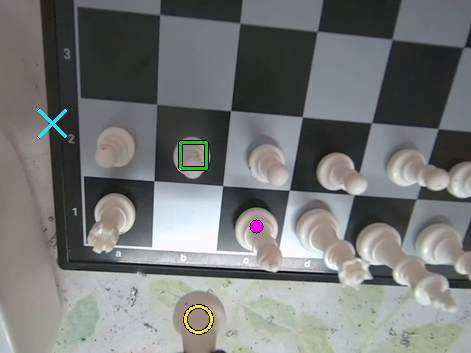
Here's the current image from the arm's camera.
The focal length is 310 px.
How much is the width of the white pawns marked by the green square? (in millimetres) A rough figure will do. 16 millimeters
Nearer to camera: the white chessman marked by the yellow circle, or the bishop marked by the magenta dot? The white chessman
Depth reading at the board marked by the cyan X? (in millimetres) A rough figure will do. 132 millimeters
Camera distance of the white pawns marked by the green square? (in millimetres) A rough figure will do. 130 millimeters
